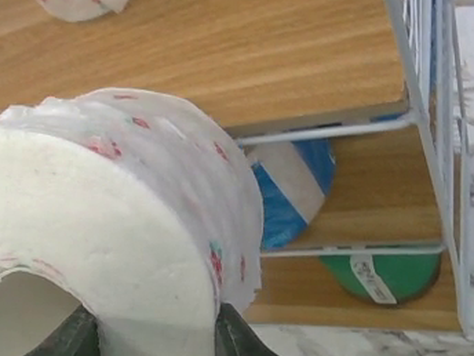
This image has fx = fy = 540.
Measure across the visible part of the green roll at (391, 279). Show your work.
Real span ≈ 10.0 cm
Edge pixels: (336, 279), (436, 279)
Span in pixels = 436 − 336 = 100 px
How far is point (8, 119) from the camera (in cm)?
13.2
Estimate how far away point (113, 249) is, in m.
0.128
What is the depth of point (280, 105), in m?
0.218
